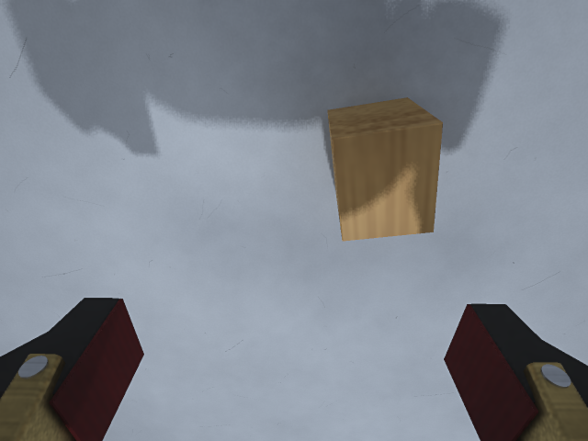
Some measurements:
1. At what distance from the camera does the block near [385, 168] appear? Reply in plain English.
Depth: 8.8 cm.
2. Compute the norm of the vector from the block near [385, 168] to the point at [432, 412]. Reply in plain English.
I'd say 21.7 cm.
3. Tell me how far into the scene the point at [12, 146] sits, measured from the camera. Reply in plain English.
13.1 cm from the camera.
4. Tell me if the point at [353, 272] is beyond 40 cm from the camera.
No.
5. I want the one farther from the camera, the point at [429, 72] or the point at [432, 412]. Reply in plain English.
It's the point at [432, 412].
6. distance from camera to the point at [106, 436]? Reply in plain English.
27.3 cm.
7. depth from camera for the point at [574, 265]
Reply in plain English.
Around 14.7 cm.
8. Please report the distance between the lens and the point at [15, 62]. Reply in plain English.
11.3 cm, roughly.
